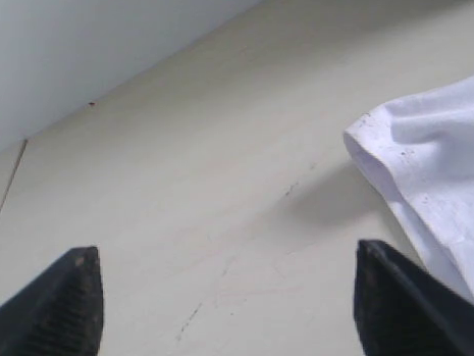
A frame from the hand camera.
<question>How far do I need to slide sideways to line up with the cloth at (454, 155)?</question>
<answer>Right by 14.6 cm.</answer>
<question>The cloth — how far ahead of the fingertips along the approach axis?</question>
<answer>19.7 cm.</answer>
